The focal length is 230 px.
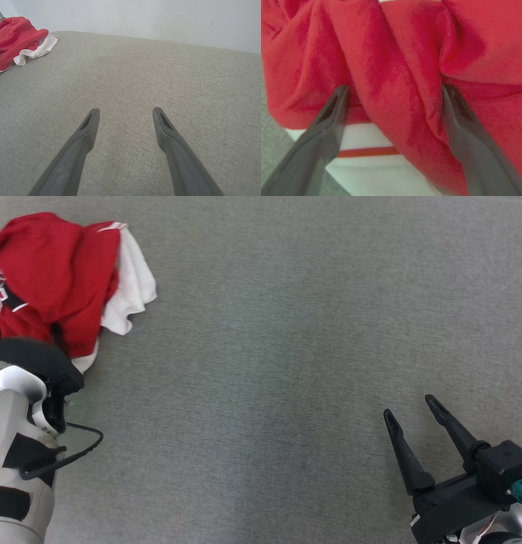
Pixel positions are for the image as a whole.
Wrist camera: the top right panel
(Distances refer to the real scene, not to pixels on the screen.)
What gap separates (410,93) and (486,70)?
1.20 inches

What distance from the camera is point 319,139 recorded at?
7.7 centimetres

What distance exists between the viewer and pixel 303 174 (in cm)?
6.7

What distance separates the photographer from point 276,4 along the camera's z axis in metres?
0.12

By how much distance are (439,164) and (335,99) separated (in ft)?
0.17

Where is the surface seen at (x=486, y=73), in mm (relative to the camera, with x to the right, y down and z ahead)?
(37, -10, 88)

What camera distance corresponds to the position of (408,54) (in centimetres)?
8.6

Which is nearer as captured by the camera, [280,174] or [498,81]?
[280,174]

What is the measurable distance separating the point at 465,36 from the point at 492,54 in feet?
0.04

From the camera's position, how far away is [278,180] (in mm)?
64

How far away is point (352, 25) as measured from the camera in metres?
0.09

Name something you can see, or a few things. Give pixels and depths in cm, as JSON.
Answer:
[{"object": "crumpled garment", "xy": [491, 23], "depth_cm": 7.8}]

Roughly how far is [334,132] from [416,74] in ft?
0.12

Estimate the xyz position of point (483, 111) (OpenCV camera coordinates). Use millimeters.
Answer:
(40, 6, 97)

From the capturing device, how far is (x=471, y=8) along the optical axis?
0.258ft

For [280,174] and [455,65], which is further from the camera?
[455,65]

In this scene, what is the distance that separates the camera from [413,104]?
92 millimetres
